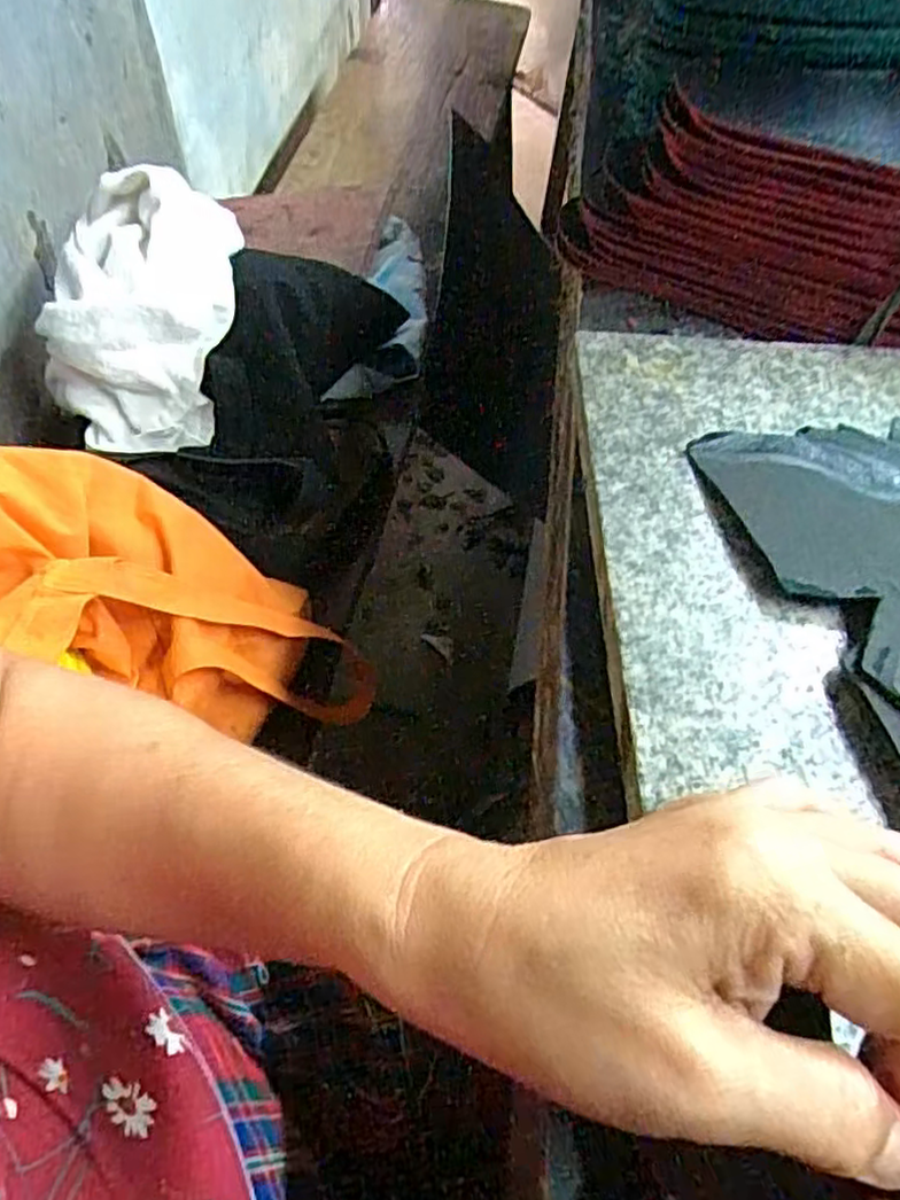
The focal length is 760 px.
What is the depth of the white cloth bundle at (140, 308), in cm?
62.6
